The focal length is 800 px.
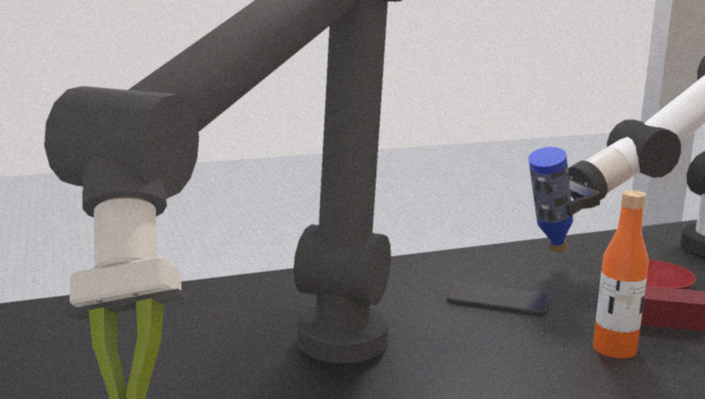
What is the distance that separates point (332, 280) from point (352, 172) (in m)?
0.15

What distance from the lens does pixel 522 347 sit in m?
1.15

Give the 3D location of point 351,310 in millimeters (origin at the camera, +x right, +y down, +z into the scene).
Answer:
(-2, 152, 1100)

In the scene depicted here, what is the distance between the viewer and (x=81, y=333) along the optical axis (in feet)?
3.83

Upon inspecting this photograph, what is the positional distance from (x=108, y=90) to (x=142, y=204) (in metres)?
0.12

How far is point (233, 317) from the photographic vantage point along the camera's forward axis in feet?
4.02

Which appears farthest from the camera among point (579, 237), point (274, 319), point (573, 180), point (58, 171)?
point (579, 237)

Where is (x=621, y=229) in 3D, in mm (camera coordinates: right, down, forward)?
(365, 41, 1091)

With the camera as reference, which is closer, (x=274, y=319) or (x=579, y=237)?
(x=274, y=319)

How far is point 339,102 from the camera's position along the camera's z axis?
41.06 inches

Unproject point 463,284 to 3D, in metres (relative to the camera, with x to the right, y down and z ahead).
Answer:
(0.185, 0.142, 1.342)

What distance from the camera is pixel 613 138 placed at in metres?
1.47

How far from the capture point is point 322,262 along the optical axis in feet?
3.53

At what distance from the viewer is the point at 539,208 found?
1368 millimetres

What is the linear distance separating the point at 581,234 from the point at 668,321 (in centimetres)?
41.4

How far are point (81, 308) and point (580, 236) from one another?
3.705ft

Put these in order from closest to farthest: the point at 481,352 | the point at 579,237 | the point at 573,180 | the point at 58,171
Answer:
the point at 58,171 < the point at 481,352 < the point at 573,180 < the point at 579,237

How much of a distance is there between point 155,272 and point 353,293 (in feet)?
1.37

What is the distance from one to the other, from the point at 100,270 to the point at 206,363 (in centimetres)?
41.5

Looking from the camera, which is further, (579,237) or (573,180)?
(579,237)

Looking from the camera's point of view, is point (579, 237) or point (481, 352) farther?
point (579, 237)

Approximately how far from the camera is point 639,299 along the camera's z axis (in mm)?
1103

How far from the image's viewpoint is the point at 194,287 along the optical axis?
133.5cm
